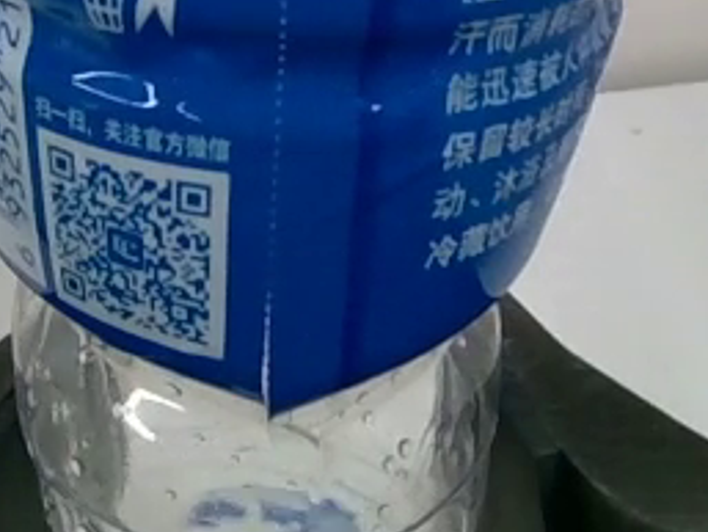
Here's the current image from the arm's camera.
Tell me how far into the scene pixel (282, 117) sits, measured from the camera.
Approx. 65 millimetres.
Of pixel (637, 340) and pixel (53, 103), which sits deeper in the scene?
Pixel (637, 340).
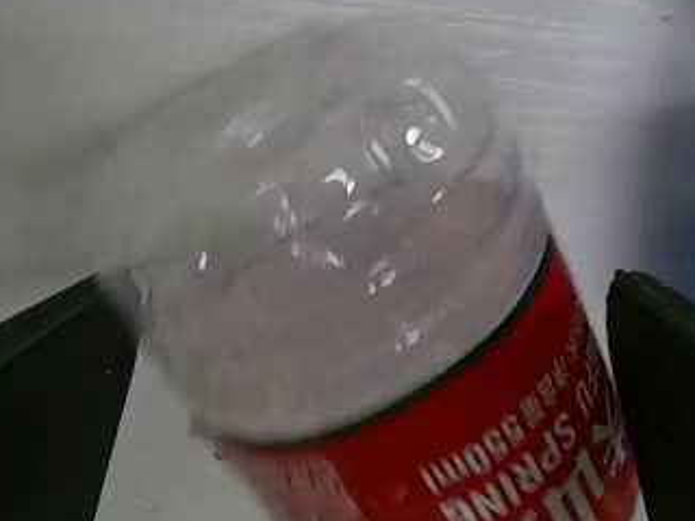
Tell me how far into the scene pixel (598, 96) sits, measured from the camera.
Approx. 161 millimetres.
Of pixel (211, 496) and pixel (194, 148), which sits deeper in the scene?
Pixel (211, 496).
